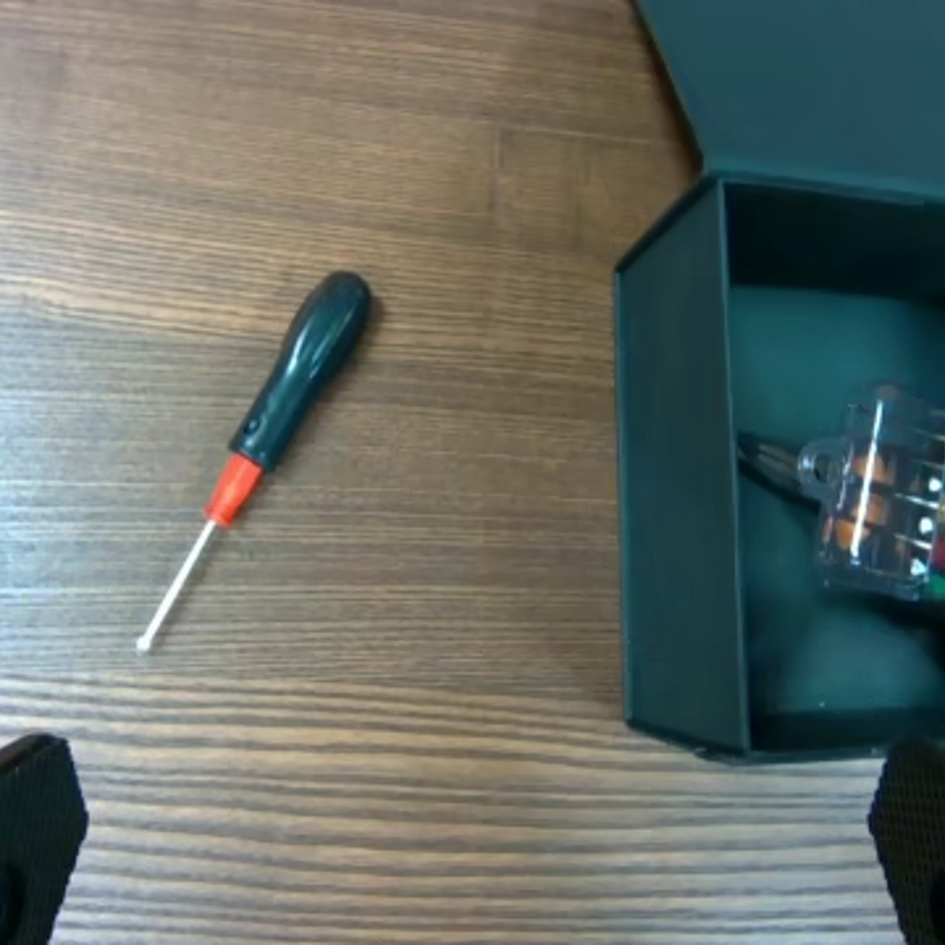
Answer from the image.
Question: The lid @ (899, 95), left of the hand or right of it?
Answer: Right, as far as I can tell.

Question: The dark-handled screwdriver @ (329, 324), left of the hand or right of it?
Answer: Left, as far as I can tell.

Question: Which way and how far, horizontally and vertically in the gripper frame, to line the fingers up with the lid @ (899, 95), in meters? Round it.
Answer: You'd move 0.15 meters to the right and 0.06 meters up.

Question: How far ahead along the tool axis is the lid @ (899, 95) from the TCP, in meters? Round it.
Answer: Close to 0.27 meters.

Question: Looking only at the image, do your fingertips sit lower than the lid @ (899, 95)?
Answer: Yes.

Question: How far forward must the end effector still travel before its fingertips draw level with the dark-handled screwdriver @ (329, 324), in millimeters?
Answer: 216 millimeters more.

